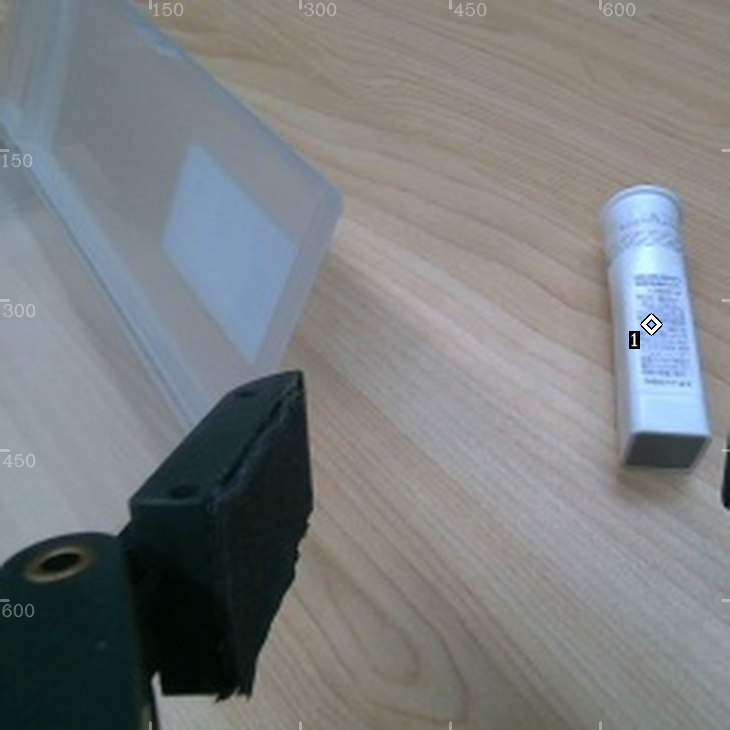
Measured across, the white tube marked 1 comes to 22mm.
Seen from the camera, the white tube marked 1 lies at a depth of 179mm.
